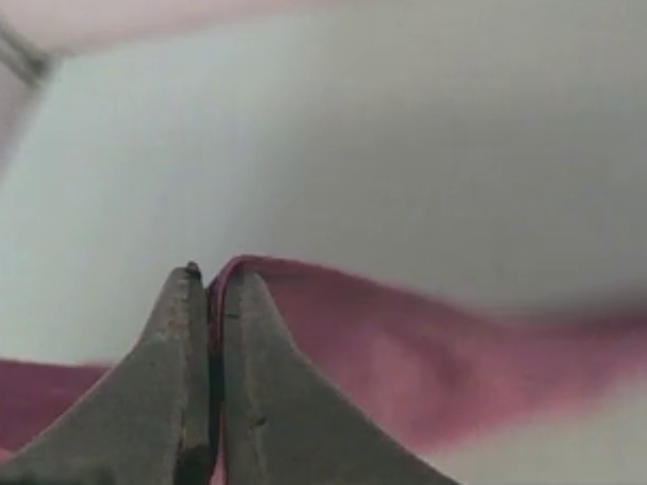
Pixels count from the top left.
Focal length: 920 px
(1) I want to know how far the point at 505,242 is from the camera. (Unit: cm)
Solution: 60 cm.
(2) So how far away from us is the point at 391,127 in this picture (cm)?
Solution: 71 cm.
(3) does the point at 438,69 sit closer to the lens than the point at 229,392 does
Solution: No.
(4) which is nearer, the point at 630,471 or the point at 272,411
Solution: The point at 272,411.
(5) please estimate depth for the point at 191,163
(Unit: cm)
Solution: 80 cm.
